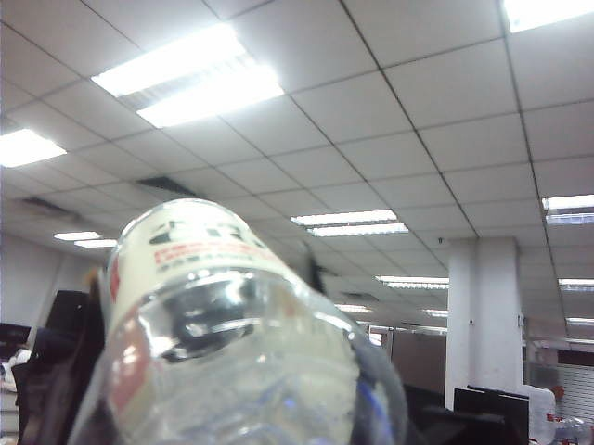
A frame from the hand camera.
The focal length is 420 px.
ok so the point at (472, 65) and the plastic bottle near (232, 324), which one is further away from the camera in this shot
It's the point at (472, 65).
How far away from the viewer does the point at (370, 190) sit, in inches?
Somewhere near 141.7 inches.
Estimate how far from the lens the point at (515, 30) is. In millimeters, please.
1855 millimeters from the camera.
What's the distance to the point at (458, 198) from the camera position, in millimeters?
Roughly 3518 millimeters.
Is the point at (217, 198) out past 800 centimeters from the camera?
no
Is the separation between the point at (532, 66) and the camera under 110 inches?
yes
